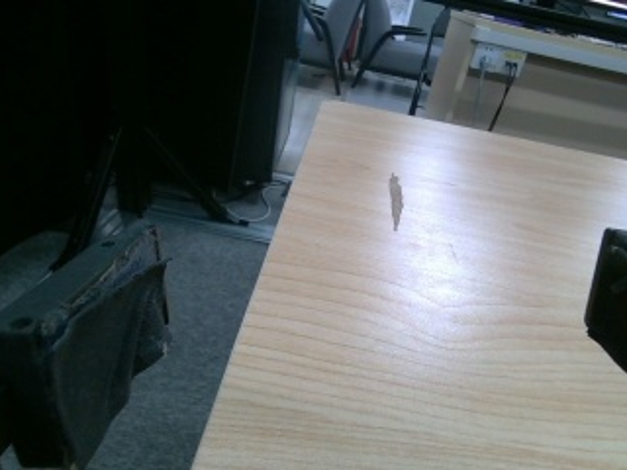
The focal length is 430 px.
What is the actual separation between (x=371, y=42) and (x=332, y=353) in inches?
139.68

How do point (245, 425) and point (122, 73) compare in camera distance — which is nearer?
point (245, 425)

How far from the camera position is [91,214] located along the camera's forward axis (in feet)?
3.58

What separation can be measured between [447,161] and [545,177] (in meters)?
0.10

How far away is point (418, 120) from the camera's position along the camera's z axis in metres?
0.49

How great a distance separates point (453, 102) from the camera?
150.2 centimetres

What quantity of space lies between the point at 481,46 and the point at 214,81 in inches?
34.38

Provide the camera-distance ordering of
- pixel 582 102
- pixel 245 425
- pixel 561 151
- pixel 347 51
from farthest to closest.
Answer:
pixel 347 51 > pixel 582 102 > pixel 561 151 > pixel 245 425

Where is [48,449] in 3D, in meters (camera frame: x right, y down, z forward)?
(-0.038, 0.031, 0.063)

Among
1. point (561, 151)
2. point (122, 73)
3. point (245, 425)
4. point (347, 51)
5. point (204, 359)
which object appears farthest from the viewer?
point (347, 51)

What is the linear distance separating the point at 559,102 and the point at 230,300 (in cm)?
127.4

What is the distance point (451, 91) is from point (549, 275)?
4.657ft

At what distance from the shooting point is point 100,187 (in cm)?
109.2

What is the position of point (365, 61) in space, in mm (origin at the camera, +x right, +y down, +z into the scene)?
(419, -1388, 3382)

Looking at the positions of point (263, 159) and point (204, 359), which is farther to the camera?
point (263, 159)

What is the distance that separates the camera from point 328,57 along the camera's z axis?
10.405 feet

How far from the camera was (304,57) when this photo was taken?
318.4cm

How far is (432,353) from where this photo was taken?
0.18m

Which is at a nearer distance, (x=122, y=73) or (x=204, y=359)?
(x=204, y=359)

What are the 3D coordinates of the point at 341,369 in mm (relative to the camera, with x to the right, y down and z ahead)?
(11, 52, 165)

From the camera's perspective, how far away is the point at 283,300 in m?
0.19

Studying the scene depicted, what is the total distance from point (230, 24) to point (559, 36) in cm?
100.6

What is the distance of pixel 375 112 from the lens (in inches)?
19.30
